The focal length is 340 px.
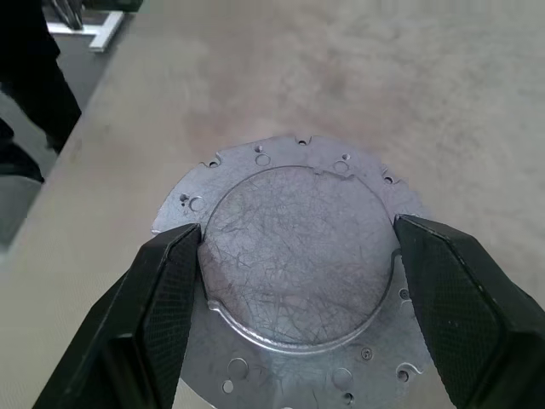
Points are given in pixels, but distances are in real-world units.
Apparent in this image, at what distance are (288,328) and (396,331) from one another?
0.030 meters

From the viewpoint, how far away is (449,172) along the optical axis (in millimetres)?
198

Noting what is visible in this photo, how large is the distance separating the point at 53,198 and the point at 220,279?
0.472 feet

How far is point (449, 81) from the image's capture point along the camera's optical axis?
24.0cm

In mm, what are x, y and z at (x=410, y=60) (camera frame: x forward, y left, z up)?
(252, -106, 109)

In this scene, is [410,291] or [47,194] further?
[47,194]

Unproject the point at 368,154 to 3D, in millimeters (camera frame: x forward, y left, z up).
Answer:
(117, -34, 18)

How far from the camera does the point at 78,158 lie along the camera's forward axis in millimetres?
206

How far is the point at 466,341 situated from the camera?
0.066m

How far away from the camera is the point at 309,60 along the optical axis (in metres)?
0.254

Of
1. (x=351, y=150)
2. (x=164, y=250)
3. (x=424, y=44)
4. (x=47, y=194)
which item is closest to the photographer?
(x=164, y=250)

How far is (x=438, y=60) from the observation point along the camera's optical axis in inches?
9.94

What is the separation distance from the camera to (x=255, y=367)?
8.7 cm

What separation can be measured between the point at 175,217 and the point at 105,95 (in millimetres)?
178

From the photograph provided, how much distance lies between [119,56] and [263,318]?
0.252 meters

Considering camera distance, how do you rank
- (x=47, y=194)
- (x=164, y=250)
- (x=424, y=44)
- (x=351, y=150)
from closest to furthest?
(x=164, y=250) → (x=351, y=150) → (x=47, y=194) → (x=424, y=44)

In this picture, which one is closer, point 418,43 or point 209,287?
point 209,287

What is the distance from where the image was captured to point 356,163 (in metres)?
0.114

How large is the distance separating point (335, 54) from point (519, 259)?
183 millimetres

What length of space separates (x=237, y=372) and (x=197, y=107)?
18.5cm

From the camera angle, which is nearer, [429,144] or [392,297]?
[392,297]

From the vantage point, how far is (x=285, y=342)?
0.089m

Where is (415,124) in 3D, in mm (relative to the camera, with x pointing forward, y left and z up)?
(220, -95, 53)
